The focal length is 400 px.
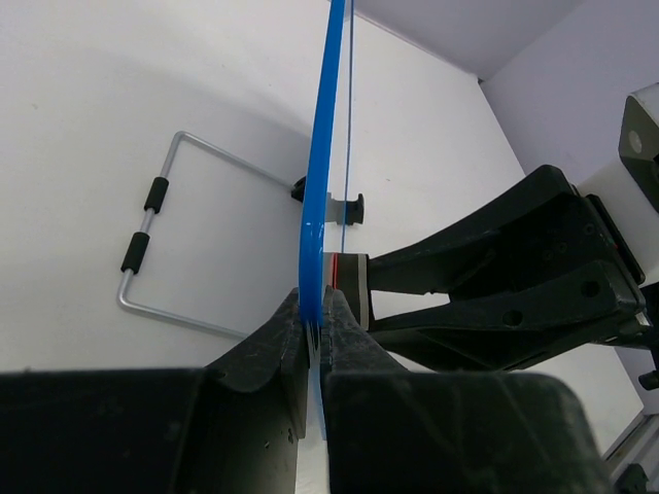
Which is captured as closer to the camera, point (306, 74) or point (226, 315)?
point (226, 315)

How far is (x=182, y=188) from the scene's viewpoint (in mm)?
298

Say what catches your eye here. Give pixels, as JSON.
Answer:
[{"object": "bent wire stand", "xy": [155, 193]}]

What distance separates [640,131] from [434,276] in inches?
4.48

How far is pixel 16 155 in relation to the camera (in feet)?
0.780

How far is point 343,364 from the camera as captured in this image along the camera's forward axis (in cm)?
7.9

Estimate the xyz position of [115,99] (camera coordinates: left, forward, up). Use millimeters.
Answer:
(161, 296, 114)

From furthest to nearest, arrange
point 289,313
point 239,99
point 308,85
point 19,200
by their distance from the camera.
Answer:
point 308,85, point 239,99, point 19,200, point 289,313

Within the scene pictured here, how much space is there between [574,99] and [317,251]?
86.7cm

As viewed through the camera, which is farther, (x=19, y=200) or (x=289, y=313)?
(x=19, y=200)

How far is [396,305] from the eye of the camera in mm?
387

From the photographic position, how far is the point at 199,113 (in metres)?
0.340

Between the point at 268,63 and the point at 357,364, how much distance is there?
42.4 cm

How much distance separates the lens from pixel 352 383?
3.3cm

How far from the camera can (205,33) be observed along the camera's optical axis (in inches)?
15.32

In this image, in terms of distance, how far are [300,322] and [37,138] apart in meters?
0.244

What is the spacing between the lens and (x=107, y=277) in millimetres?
240

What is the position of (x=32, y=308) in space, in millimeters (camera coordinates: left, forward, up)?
(159, 211, -29)
